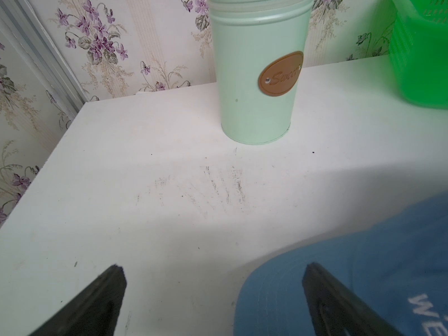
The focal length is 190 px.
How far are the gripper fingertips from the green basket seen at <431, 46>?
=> Roughly 32.9 centimeters.
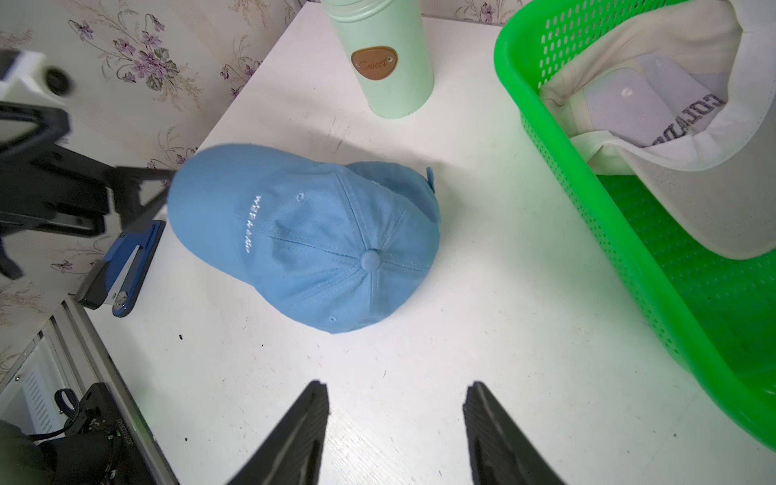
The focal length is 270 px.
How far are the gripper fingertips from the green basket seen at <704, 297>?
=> Roughly 29.7 centimeters.
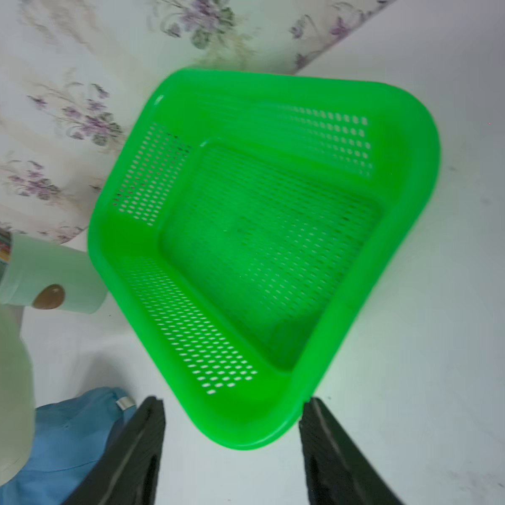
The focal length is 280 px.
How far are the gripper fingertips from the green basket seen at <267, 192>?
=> Roughly 28.6 centimeters.
